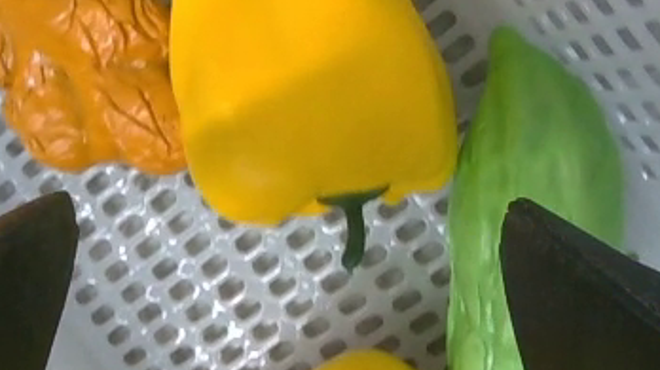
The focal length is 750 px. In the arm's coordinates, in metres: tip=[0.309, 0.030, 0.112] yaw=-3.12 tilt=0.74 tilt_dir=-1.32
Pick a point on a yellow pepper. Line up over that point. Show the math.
Yellow pepper: pixel (308, 71)
Going straight down, the gripper lands at: (315, 181)
Error right in the picture: about -0.001 m
Error up in the picture: about 0.027 m
Picture right, in the arm's axes = (cos(yaw), sin(yaw)) = (cos(-3.12), sin(-3.12)) = (-1.000, -0.022)
Picture up, in the arm's axes = (-sin(yaw), cos(yaw)) = (0.022, -1.000)
Move = error right * picture right + error up * picture up = -0.001 * (-1.000, -0.022) + 0.027 * (0.022, -1.000) = (0.002, -0.027) m
Goal = tip + move = (0.309, 0.030) + (0.002, -0.027) = (0.311, 0.003) m
Length of the move = sqrt(0.002^2 + (-0.027)^2) = 0.027 m
Lined up before the move (within 0.02 m)? 0.027 >= 0.02, so no
